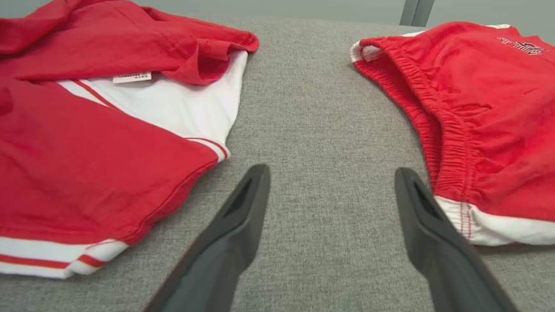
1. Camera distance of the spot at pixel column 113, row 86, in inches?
roughly 8.4 in
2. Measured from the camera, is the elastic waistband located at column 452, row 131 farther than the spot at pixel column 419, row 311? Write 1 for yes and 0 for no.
1
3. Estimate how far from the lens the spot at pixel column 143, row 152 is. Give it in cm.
roughly 15.7 cm
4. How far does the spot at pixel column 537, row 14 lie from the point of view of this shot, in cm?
roughly 58.8 cm
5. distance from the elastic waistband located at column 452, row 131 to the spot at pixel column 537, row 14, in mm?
roughly 683 mm
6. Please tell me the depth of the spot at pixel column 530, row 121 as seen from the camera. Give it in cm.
roughly 17.6 cm
